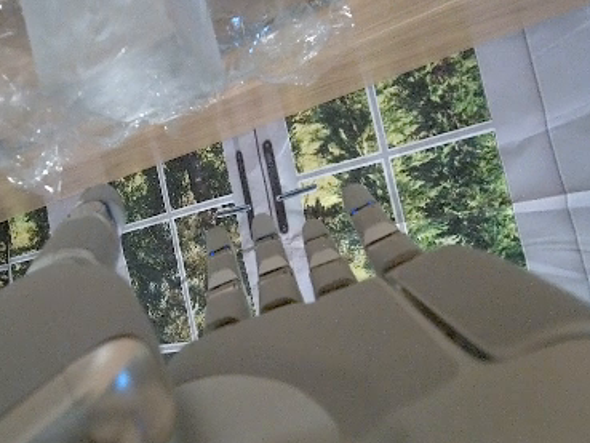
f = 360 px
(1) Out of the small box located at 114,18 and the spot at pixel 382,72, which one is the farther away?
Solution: the spot at pixel 382,72
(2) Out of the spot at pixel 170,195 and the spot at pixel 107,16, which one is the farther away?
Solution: the spot at pixel 170,195
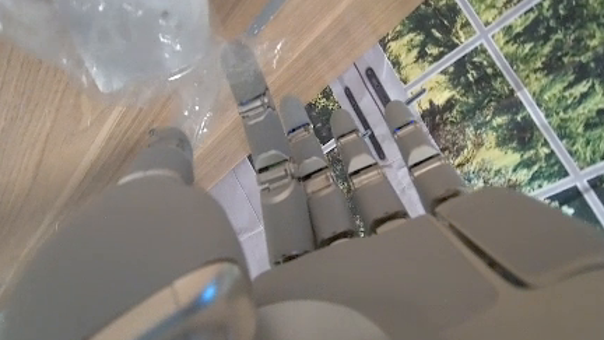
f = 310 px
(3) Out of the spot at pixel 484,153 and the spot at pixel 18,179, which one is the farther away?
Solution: the spot at pixel 484,153
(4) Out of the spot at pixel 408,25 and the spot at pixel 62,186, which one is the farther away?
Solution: the spot at pixel 408,25
